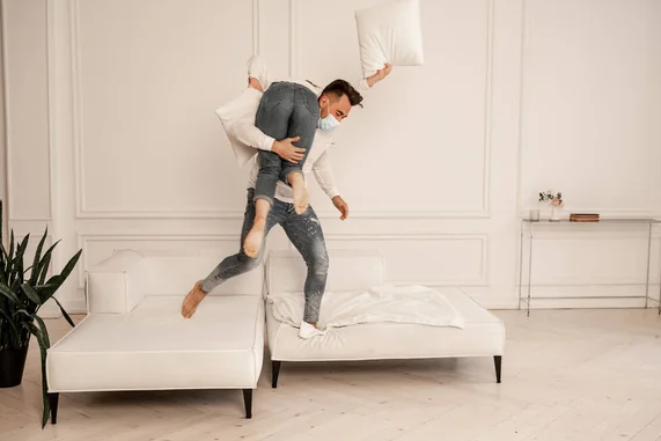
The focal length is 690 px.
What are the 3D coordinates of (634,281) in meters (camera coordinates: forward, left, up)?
(5.70, -2.50, -0.50)

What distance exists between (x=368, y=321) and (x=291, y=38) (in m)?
2.54

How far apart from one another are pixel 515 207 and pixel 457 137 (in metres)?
0.74

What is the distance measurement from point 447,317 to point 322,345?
0.69 metres

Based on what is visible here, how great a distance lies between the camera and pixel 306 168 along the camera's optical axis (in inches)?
160

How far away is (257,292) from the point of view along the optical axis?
4193mm

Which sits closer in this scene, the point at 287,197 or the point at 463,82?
the point at 287,197

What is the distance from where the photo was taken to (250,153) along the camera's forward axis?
155 inches

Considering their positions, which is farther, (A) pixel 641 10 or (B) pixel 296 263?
(A) pixel 641 10

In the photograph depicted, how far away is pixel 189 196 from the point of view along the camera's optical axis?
533 centimetres

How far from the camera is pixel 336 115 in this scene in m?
3.92

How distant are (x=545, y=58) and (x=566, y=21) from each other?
1.08 feet

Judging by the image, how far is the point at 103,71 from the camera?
205 inches

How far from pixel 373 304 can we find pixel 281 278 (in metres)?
0.62

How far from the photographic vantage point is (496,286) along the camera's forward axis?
559 centimetres

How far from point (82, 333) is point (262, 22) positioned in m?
2.89

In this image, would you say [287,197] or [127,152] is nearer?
[287,197]

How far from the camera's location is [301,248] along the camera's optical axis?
3.88 meters

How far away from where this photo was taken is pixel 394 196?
5450 mm

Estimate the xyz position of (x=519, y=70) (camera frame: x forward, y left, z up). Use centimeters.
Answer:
(546, -149, 118)

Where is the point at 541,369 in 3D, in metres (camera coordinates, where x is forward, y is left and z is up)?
(3.99, -1.21, -0.86)
